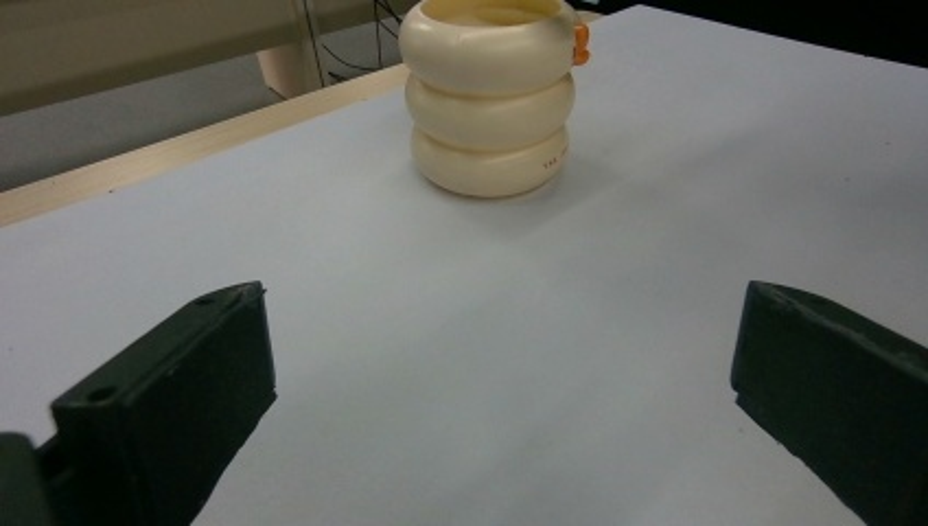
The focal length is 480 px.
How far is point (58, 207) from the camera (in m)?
0.34
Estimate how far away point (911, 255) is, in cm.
25.8
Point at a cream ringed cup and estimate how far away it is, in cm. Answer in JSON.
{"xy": [489, 99], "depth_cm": 25.3}
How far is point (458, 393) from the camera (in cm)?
20.2
